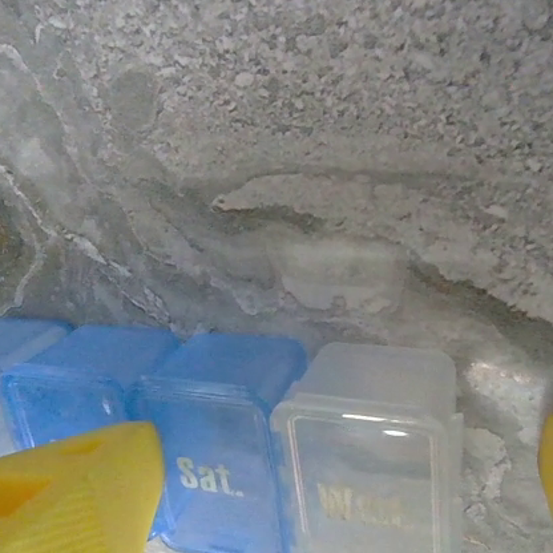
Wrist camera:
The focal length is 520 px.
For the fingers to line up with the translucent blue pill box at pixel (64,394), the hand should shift 0.05 m to the left.
